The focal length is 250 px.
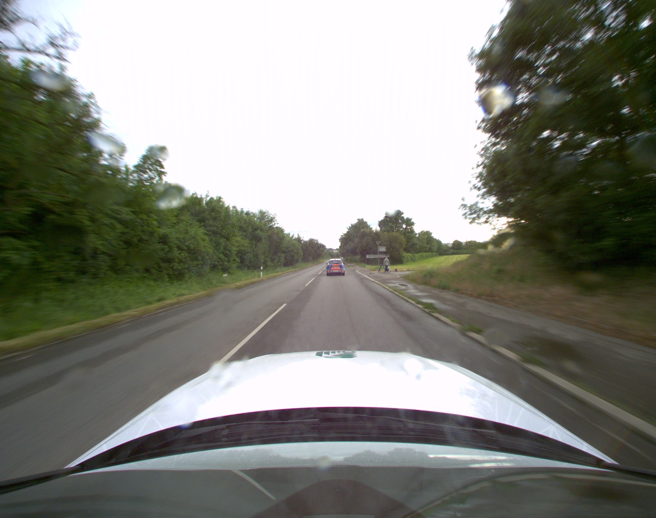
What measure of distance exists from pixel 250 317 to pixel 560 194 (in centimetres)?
785

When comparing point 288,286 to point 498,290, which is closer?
point 498,290

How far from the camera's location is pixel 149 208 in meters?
14.4

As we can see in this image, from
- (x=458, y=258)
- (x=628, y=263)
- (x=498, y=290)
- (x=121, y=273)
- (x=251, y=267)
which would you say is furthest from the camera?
(x=251, y=267)

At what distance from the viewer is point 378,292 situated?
35.7 feet

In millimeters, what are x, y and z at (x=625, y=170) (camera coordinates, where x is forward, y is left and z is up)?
(5527, -6600, 1926)

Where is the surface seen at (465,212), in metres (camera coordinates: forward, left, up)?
(16.30, -8.79, 2.96)

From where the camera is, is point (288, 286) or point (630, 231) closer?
point (630, 231)

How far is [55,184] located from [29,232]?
5.90ft

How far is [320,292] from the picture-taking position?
11130mm

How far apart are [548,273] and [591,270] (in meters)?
1.09

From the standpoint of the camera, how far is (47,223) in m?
9.41

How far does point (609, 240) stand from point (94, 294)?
53.9 ft

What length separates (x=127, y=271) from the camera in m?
13.1

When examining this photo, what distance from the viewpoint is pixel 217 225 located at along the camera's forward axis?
72.4 feet

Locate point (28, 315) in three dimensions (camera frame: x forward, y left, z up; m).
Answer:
(7.47, 9.26, -1.72)

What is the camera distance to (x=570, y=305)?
18.2 feet

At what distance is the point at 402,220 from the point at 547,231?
65.8 metres

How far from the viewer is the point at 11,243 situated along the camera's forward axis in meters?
7.18

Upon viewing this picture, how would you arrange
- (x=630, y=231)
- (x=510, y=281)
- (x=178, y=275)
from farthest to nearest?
(x=178, y=275)
(x=510, y=281)
(x=630, y=231)

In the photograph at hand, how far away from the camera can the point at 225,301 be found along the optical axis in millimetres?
9944

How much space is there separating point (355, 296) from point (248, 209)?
34.5 m

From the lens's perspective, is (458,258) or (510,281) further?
(458,258)
